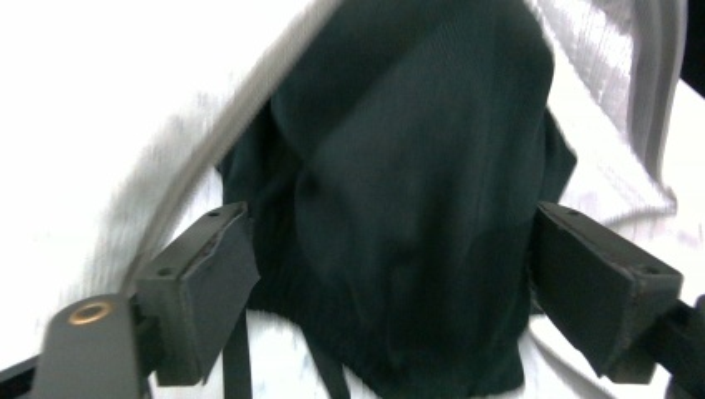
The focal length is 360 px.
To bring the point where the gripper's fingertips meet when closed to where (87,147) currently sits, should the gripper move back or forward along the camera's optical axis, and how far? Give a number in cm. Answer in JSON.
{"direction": "forward", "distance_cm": 3.1}

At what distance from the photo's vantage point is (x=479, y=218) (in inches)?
3.63

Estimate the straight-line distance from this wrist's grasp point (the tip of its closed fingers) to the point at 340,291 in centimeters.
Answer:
2.9

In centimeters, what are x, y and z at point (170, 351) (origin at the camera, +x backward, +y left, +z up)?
(-6.7, 3.4, -2.9)

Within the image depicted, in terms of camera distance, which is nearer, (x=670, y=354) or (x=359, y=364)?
(x=670, y=354)

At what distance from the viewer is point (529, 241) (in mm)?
96

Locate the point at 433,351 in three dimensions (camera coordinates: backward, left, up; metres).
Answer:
(-0.103, -0.024, -0.044)

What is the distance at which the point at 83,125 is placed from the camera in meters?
0.149

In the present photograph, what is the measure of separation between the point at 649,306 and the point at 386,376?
8.0 centimetres

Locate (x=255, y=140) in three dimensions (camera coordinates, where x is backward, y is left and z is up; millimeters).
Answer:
(-132, 35, 21)

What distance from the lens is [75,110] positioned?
153mm

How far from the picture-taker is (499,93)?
0.087 m

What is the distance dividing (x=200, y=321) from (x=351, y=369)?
2.89 inches

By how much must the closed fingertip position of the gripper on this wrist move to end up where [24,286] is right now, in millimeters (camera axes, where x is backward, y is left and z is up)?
(0, 114, -21)

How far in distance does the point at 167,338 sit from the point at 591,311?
0.278ft

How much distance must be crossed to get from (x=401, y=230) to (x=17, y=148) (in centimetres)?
15.7

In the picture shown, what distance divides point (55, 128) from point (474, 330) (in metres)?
0.175

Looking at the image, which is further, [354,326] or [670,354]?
[354,326]

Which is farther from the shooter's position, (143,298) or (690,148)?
(690,148)

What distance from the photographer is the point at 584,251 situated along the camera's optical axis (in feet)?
0.250

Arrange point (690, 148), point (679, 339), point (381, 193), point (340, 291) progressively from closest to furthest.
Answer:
1. point (679, 339)
2. point (381, 193)
3. point (340, 291)
4. point (690, 148)

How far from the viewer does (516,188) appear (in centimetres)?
9.3

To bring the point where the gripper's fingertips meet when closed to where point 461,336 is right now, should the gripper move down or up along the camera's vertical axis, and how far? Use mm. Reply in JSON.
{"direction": "down", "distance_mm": 31}

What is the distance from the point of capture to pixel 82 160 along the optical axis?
0.138m

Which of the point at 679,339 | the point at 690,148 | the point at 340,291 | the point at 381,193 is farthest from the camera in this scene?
the point at 690,148

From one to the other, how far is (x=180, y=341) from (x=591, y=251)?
0.275ft

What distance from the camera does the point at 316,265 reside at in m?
0.121
